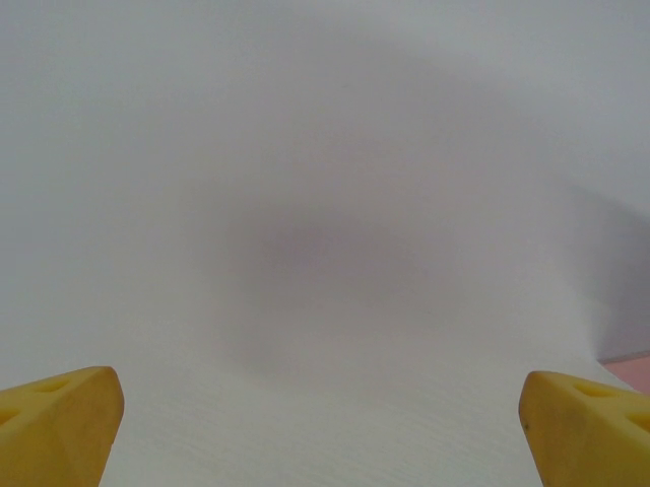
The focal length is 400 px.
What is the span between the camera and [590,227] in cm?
23.1

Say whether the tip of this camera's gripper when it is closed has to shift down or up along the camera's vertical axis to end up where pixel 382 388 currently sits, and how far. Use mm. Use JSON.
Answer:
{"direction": "down", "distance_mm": 36}

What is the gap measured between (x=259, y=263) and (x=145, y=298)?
0.058 metres

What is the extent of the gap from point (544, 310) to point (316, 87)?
7.13 inches

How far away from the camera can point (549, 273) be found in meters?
0.220

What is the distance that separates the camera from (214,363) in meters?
0.190

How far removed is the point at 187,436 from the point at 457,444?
12.7 centimetres

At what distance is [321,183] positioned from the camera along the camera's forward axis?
0.222 metres

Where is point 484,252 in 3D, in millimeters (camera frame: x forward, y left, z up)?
(220, -90, -5)

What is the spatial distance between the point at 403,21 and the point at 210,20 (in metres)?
0.124

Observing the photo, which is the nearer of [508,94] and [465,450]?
[465,450]

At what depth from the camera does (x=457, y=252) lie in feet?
0.715

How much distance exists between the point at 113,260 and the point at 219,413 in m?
0.092

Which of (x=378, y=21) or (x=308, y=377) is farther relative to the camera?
(x=378, y=21)

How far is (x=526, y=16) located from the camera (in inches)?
10.67

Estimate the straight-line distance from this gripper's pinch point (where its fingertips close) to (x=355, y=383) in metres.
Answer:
0.107

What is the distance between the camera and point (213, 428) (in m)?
0.182

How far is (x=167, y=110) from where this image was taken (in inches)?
8.86

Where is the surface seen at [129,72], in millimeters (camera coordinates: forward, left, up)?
(229, 112, 99)

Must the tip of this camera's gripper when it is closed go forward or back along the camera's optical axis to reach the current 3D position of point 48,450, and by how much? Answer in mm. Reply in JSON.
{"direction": "back", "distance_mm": 23}

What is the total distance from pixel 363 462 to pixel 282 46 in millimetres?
236

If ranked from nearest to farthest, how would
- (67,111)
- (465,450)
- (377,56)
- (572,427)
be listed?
(572,427)
(465,450)
(67,111)
(377,56)

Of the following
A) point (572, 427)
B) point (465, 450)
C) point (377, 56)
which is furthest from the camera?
point (377, 56)

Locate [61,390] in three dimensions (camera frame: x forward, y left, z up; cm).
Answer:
(7.7, 5.1, -2.9)

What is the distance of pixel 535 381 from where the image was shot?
0.089 metres

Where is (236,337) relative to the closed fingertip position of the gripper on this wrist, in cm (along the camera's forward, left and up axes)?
(10.1, 4.4, -1.1)
